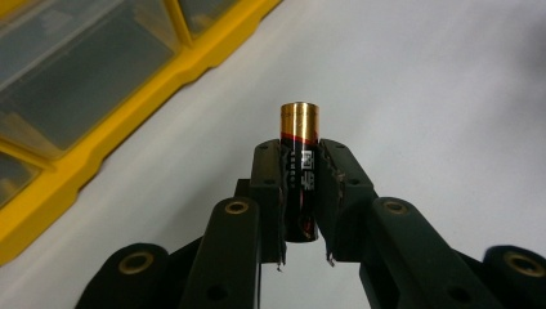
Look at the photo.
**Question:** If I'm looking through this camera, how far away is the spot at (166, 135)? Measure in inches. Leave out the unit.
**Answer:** 8.1

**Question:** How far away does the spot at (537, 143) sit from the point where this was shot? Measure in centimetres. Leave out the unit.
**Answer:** 20.8

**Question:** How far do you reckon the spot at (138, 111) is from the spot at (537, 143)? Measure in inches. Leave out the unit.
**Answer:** 11.5

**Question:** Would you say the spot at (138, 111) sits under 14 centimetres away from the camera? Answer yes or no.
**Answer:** no

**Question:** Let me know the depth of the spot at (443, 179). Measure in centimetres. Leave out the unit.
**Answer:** 19.8

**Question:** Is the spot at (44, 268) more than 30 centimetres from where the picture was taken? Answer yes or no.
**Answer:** no

